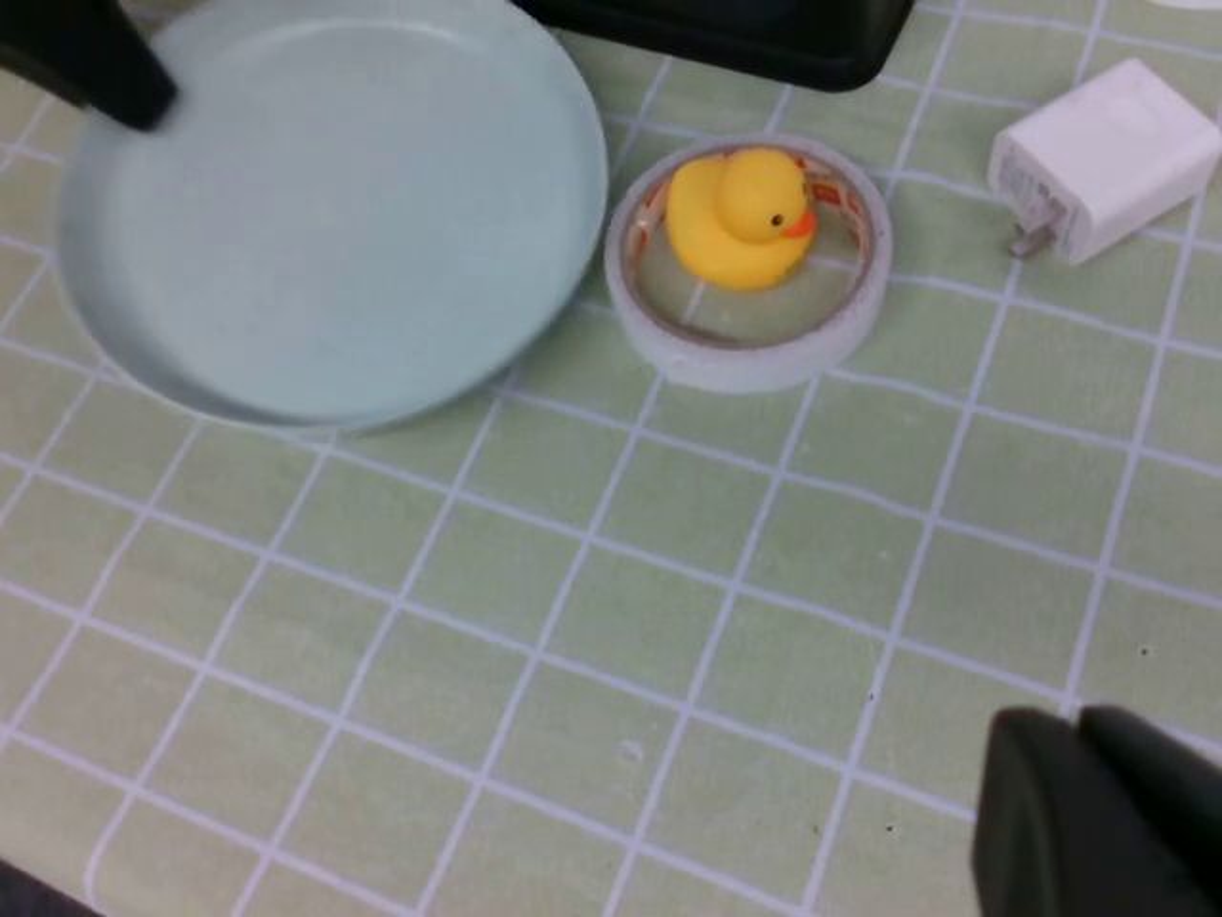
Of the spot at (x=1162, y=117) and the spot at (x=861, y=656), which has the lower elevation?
the spot at (x=861, y=656)

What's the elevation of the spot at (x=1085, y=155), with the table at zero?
~2.5 cm

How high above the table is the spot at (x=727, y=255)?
~1.8 cm

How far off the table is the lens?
~30.4 cm

